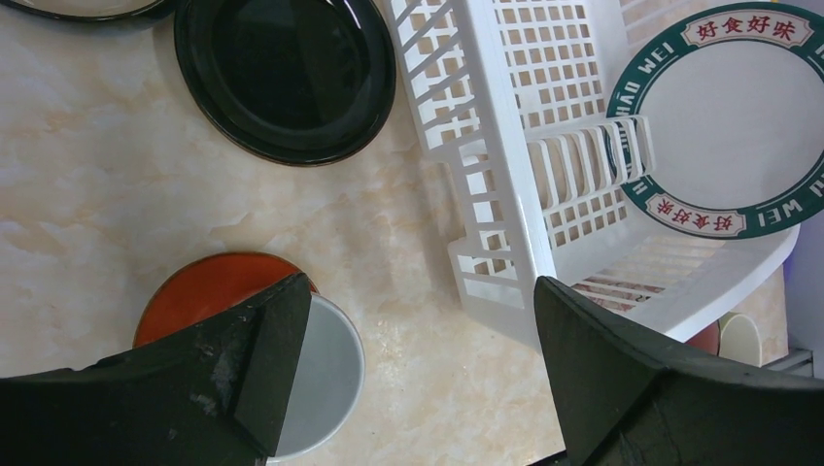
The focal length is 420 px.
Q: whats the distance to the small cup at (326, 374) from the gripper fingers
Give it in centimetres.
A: 10.2 centimetres
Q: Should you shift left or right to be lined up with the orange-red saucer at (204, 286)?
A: left
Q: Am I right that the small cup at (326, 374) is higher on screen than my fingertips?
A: no
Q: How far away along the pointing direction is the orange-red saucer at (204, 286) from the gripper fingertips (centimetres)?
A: 6.5 centimetres
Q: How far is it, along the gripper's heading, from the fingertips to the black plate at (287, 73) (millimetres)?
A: 195 millimetres
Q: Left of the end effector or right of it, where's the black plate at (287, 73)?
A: left
